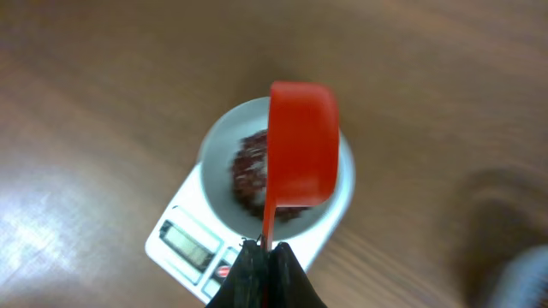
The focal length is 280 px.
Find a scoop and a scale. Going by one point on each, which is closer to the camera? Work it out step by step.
Scoop: at (303, 112), depth ≈ 10.2 cm
Scale: at (204, 225), depth ≈ 28.8 cm
Compare the depths: 10.2 < 28.8
Answer: scoop
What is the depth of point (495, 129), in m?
0.288
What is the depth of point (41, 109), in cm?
38.1
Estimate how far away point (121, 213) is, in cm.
32.9
